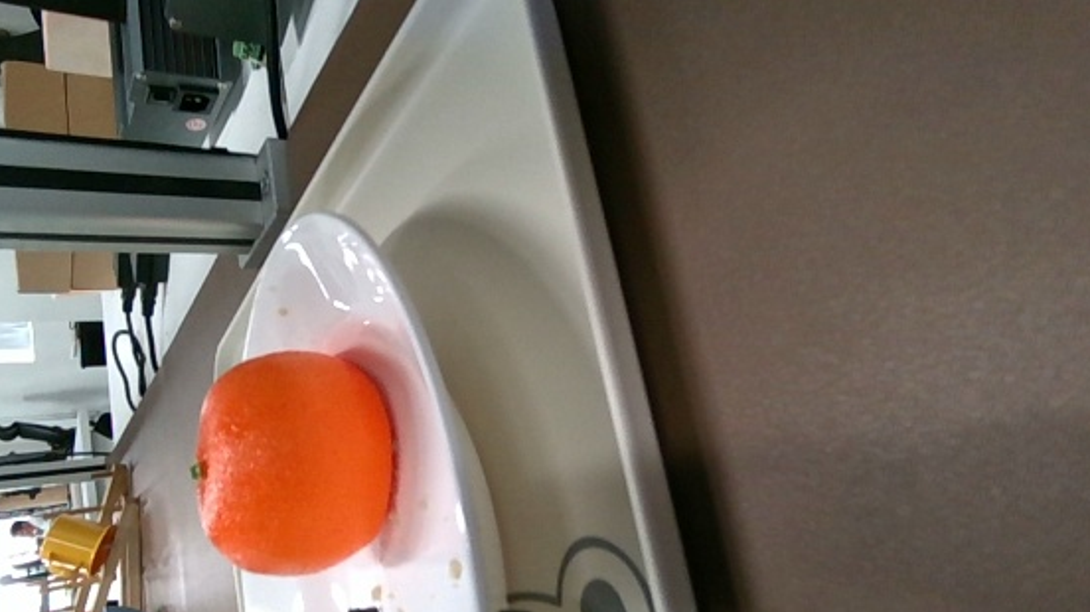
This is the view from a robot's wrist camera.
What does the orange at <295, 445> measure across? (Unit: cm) 6.0 cm
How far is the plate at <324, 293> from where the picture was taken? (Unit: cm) 25.2 cm
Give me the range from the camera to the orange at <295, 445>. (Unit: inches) 8.9 in
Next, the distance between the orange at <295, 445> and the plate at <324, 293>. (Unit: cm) 5.5 cm
